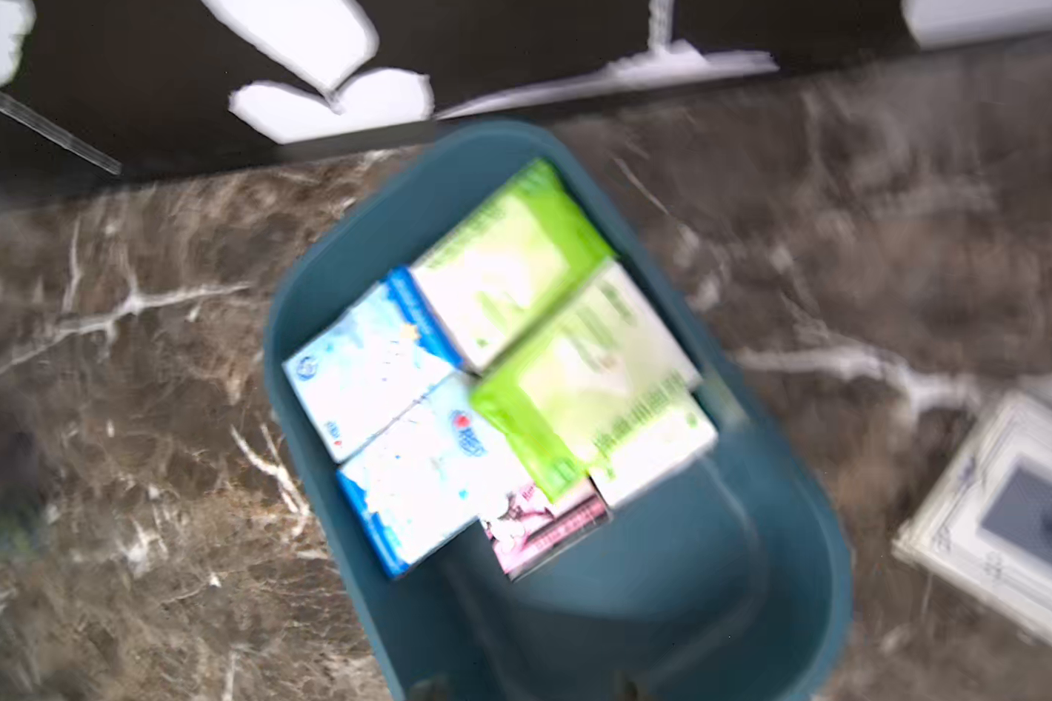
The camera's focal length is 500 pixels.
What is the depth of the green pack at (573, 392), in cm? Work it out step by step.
Real size ~ 7.2 cm
Endpoints: (512, 446), (659, 318)
Size in the image = sqrt((659 - 512)**2 + (446 - 318)**2) = 195 px
Depth = focal length * real size / size in the image = 500 * 7.2 / 195 = 18.5 cm
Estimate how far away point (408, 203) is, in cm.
23.2
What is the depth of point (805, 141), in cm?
24.0
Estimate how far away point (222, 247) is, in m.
0.337
